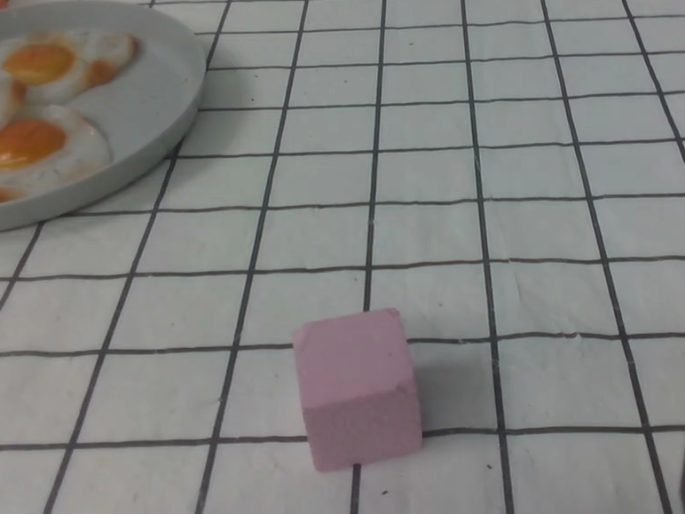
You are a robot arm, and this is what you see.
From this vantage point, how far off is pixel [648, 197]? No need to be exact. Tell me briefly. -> 13 inches, roughly.
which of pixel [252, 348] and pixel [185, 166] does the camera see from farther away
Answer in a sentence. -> Pixel [185, 166] is deeper.
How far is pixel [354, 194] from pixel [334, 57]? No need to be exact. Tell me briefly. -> About 5 inches.
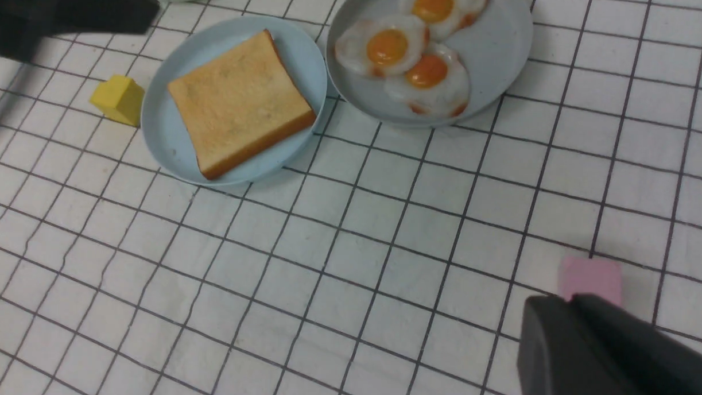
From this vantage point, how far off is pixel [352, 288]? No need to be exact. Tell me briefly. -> 16 inches, roughly.
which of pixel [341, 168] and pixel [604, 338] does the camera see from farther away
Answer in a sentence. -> Pixel [341, 168] is deeper.
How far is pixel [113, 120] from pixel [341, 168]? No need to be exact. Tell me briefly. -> About 10 inches.
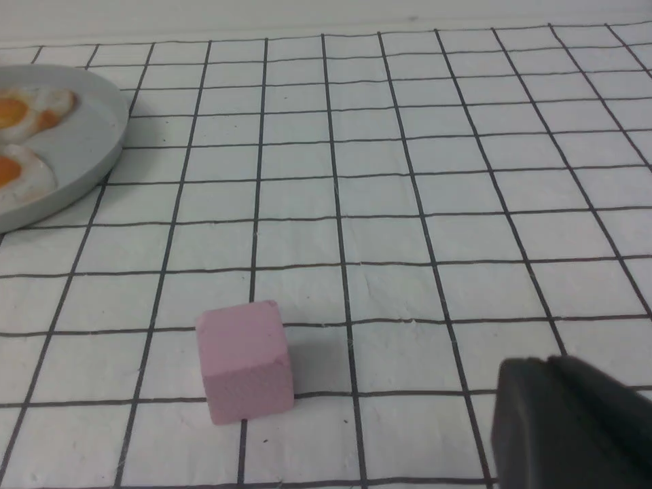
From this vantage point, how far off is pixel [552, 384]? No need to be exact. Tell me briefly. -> 4 inches, roughly.
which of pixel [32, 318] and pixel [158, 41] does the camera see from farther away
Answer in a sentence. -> Pixel [158, 41] is deeper.
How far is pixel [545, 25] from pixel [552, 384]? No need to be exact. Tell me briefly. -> About 20 inches.
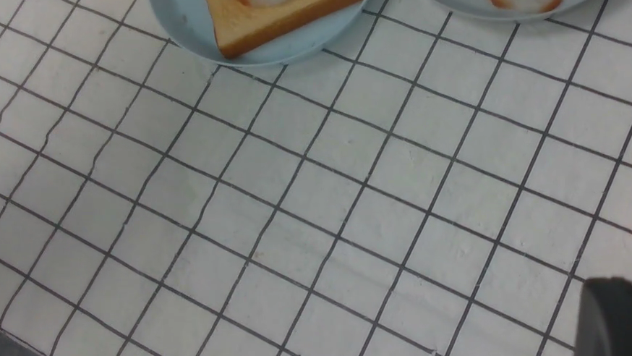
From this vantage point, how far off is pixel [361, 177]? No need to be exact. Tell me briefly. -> 18 inches, roughly.
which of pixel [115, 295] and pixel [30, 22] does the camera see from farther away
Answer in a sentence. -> Pixel [30, 22] is deeper.
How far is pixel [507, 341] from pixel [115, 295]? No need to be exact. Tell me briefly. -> About 10 inches.
